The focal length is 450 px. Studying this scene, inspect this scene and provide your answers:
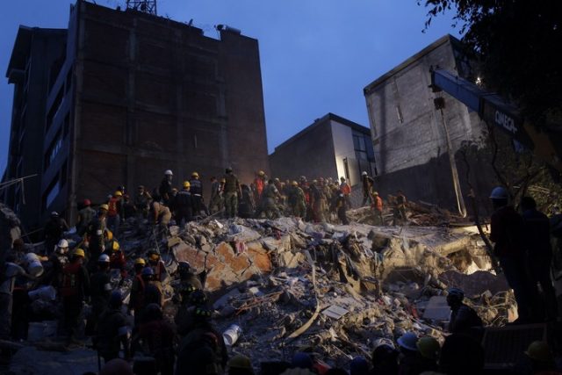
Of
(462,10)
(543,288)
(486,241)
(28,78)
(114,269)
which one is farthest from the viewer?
(28,78)

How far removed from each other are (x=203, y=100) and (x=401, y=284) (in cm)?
1740

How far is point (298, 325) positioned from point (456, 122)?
56.3ft

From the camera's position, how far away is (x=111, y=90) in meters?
23.5

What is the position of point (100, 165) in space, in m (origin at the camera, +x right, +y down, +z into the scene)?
(-8.67, -1.05, 21.81)

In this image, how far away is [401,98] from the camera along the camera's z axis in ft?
82.7

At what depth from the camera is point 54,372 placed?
251 inches

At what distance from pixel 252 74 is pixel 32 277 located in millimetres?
22747

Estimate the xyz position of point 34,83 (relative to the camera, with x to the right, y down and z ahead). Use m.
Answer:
(-15.51, -6.52, 28.59)

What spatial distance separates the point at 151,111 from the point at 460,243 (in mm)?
16832

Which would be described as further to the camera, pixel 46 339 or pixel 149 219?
pixel 149 219

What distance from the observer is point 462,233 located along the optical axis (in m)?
16.9

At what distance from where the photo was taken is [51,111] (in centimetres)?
2697

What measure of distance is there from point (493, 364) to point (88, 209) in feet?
33.5

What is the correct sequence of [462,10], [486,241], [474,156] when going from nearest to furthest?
1. [462,10]
2. [486,241]
3. [474,156]

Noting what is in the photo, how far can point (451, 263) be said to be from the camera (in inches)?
587

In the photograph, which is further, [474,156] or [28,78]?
[28,78]

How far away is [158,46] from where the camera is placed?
25.7 metres

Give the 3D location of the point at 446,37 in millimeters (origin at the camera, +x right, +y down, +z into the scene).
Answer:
(8228, -7464, 22578)

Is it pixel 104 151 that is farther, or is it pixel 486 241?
pixel 104 151

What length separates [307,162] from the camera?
1260 inches

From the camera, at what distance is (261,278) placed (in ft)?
36.2

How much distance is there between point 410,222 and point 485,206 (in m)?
4.23
